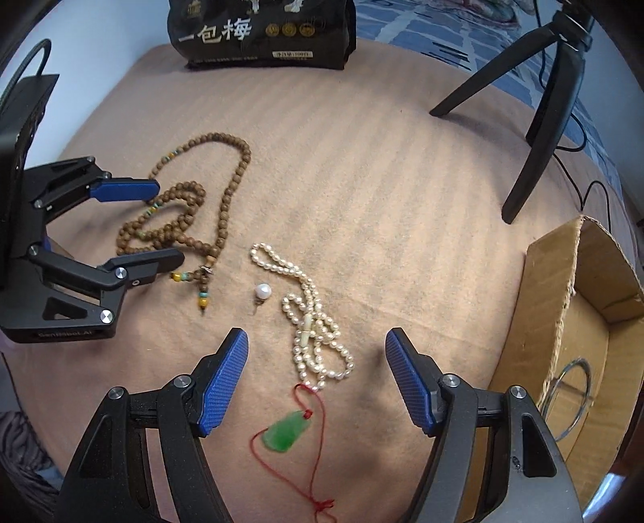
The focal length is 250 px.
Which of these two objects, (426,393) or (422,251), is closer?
(426,393)

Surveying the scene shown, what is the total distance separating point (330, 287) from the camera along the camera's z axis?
143 millimetres

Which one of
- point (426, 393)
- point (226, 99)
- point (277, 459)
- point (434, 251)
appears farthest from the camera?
point (226, 99)

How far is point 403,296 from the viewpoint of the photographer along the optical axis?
0.138 meters

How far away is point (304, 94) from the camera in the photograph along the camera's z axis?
196 mm

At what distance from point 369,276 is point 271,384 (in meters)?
0.085

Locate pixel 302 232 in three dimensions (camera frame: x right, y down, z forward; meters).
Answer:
(-0.009, -0.022, 0.154)

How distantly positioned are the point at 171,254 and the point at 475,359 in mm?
202

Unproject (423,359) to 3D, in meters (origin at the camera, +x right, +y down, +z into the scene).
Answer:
(0.043, 0.037, 0.088)

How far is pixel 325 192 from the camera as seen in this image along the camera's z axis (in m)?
0.161

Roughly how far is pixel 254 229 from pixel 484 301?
15.8cm

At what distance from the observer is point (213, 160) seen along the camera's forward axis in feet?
0.582

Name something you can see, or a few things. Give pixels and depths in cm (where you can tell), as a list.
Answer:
- single loose pearl (263, 291): 14.1 cm
- tripod (535, 121)
- open cardboard box (564, 306)
- metal ring (572, 398)
- green jade pendant (286, 435): 11.7 cm
- red cord (318, 463)

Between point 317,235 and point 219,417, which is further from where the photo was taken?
point 317,235

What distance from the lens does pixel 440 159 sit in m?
0.167

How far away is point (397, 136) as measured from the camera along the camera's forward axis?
0.175m

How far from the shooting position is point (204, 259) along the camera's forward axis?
153 millimetres

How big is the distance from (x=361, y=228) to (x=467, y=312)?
8.7cm
